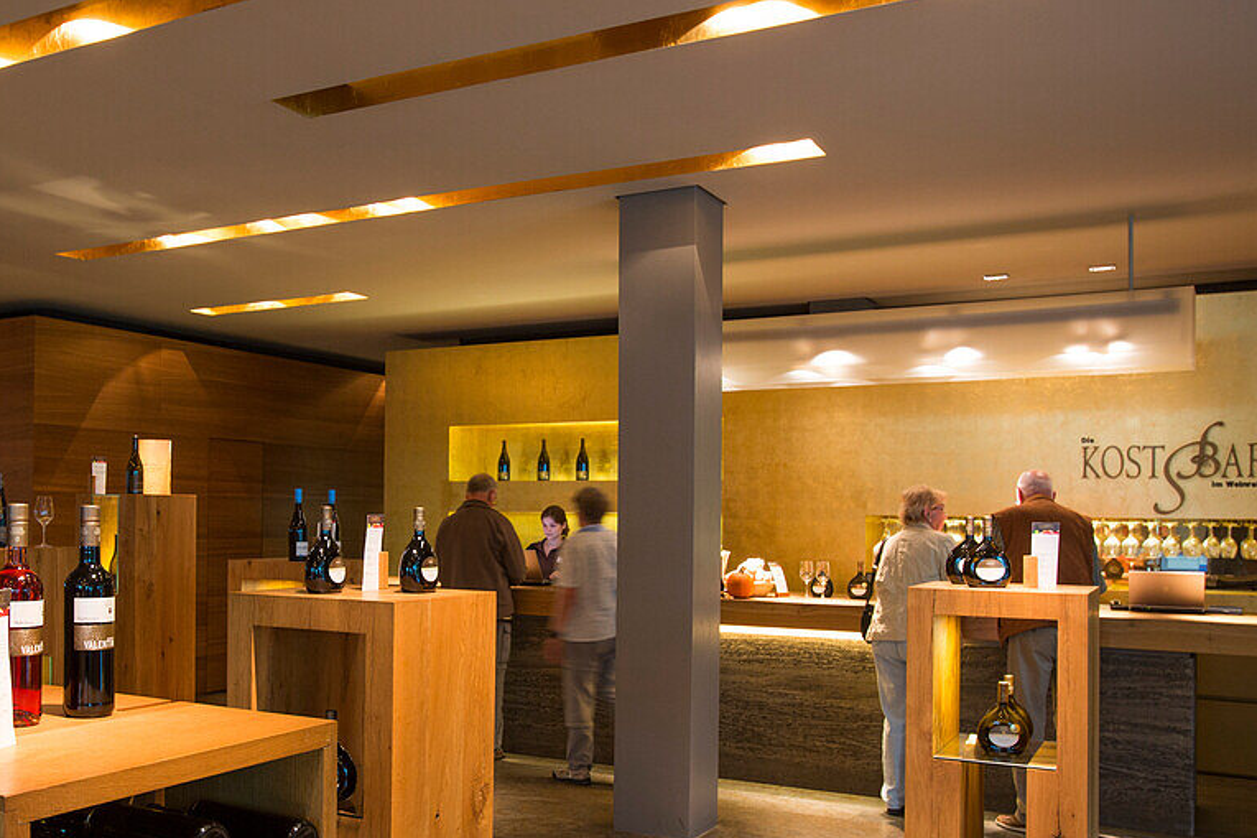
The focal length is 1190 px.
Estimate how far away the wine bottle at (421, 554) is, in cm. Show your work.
Edges: (419, 507), (419, 592)
Real size ≈ 21.5 cm
Size in the image = 592 - 507 = 85 px
Depth = focal length × real size / size in the image = 1190 × 21.5 / 85 = 301.0 cm
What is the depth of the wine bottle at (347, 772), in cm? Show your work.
Edges: (344, 745), (344, 809)
Real size ≈ 14.4 cm
Size in the image = 809 - 745 = 64 px
Depth = focal length × real size / size in the image = 1190 × 14.4 / 64 = 267.8 cm
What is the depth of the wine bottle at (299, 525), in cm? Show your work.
Edges: (298, 488), (297, 562)
Real size ≈ 26.4 cm
Size in the image = √((298 - 297)² + (562 - 488)²) = 74 px
Depth = focal length × real size / size in the image = 1190 × 26.4 / 74 = 424.5 cm
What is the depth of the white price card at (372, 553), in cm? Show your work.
Edges: (374, 513), (373, 593)
Real size ≈ 20.0 cm
Size in the image = √((374 - 373)² + (593 - 513)²) = 80 px
Depth = focal length × real size / size in the image = 1190 × 20.0 / 80 = 297.5 cm
